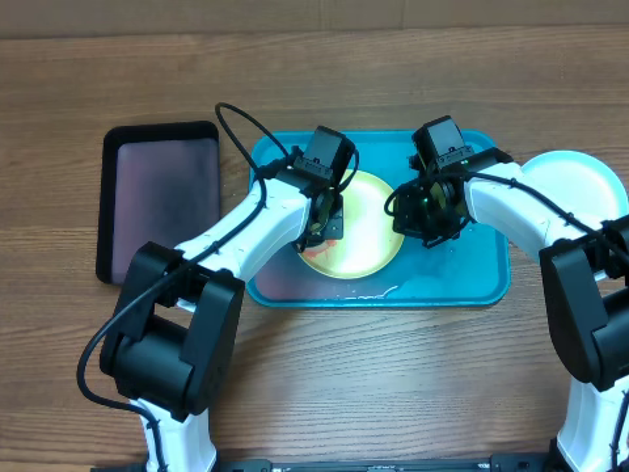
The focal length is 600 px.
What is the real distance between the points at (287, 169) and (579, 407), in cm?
39.3
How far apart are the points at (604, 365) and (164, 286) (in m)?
0.380
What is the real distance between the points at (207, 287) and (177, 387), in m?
0.085
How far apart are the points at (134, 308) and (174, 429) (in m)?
0.133
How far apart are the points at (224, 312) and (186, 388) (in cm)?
7.3
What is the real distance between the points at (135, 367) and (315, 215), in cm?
27.5
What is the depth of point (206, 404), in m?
0.511
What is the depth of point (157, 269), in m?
0.479
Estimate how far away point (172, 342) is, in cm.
49.2
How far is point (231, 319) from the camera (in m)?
0.485
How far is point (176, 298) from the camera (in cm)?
52.2
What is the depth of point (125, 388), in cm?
51.0
